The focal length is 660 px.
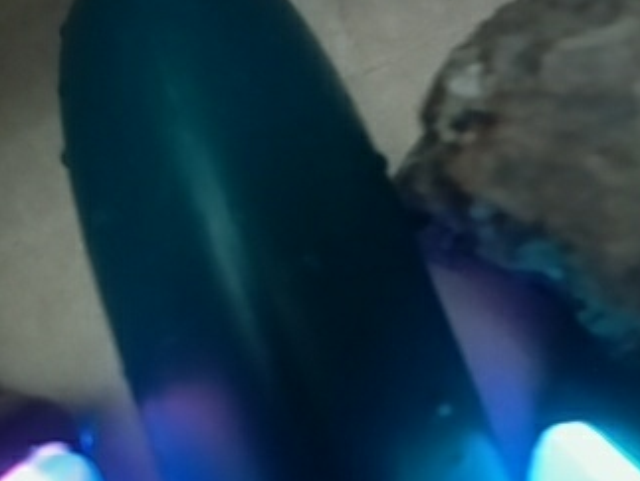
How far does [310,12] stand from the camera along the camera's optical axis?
2.73 inches

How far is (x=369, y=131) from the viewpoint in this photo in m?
0.069

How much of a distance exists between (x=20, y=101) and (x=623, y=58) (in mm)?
57

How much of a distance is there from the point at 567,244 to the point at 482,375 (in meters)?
0.026

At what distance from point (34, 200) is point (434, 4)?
0.048m

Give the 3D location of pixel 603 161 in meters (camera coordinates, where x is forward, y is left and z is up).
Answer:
(0.044, -0.019, 0.005)

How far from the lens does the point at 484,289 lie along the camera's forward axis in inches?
2.67

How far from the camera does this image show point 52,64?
0.221 ft

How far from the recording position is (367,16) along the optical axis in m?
0.070

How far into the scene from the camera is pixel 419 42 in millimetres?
70

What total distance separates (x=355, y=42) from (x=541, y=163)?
3.1 cm

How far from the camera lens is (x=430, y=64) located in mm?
70

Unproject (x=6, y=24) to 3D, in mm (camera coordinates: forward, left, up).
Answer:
(65, 33, 22)

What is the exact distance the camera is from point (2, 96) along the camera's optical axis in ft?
0.218

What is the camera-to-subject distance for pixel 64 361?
0.065m

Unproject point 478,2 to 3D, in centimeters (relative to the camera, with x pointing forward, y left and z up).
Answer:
(7.1, -1.7, 2.6)
